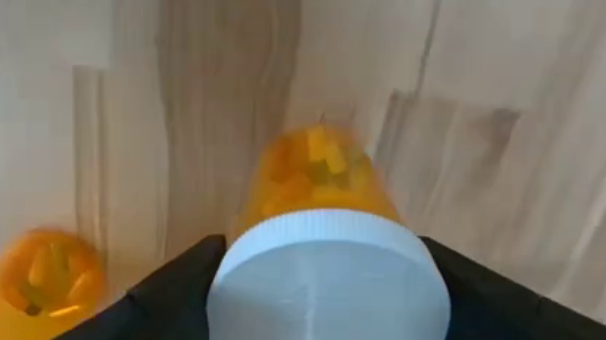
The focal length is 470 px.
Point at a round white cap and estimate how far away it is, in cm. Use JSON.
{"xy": [329, 303], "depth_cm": 7.8}
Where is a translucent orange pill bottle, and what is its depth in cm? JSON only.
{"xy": [35, 294], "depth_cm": 14.7}
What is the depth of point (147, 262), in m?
0.18
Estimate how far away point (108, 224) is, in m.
0.17
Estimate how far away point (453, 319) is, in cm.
8.3
